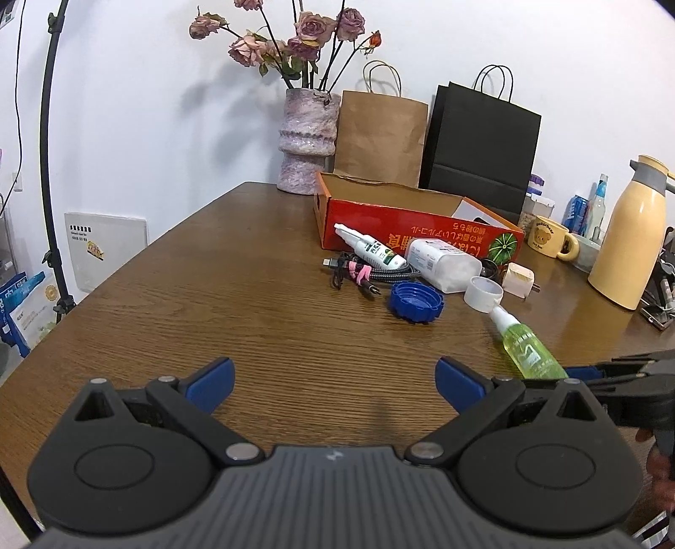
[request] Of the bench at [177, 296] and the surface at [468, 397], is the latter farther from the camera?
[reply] Nope.
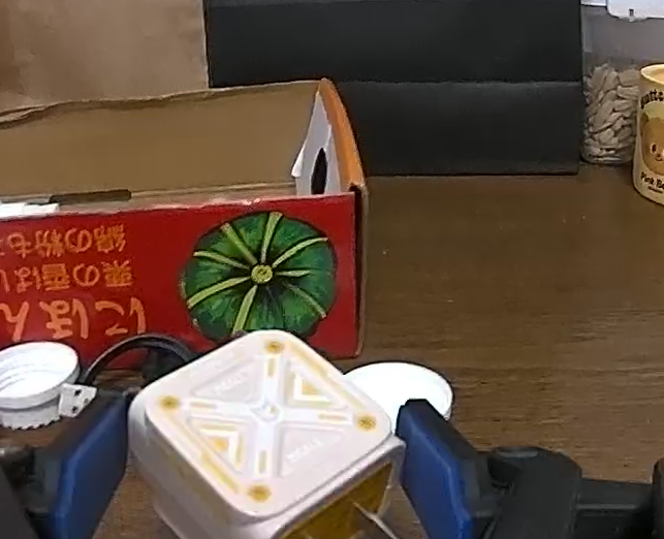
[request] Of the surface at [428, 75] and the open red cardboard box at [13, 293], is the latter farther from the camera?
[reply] Nope.
